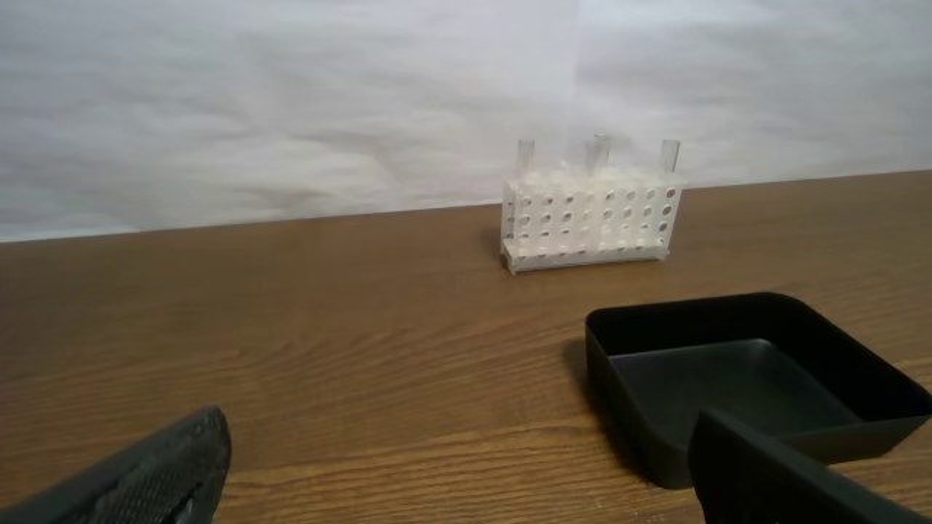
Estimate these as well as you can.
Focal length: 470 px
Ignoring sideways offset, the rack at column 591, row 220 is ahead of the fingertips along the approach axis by 15.3 inches.
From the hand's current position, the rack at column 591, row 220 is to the right.
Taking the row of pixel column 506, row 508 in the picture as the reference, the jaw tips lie above it.
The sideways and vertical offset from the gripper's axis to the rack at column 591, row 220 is 5.0 inches to the right and 4.0 inches down.
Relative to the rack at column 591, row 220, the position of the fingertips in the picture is lower.
